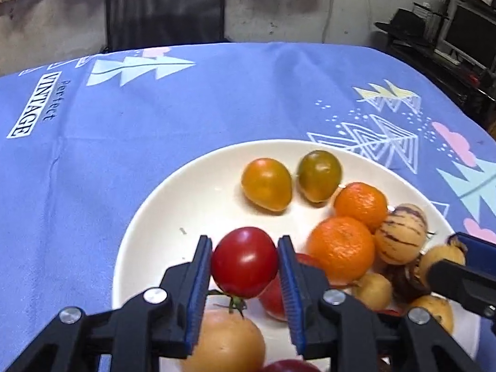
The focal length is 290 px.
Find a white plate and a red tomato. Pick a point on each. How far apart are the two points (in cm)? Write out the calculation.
White plate: pixel (200, 198), depth ≈ 21.3 cm
Red tomato: pixel (244, 259), depth ≈ 10.5 cm
Offset in the image plane ≈ 3.5 cm
Depth offset = 21.3 − 10.5 = 10.8 cm
Distance = √(offset in the image plane² + depth offset²) = √(3.5² + 10.8²) = 11.4 cm
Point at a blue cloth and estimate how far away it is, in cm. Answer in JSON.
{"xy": [20, 194], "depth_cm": 20.3}
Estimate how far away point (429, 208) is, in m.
0.210
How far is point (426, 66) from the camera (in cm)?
110.3
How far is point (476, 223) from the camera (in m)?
0.238
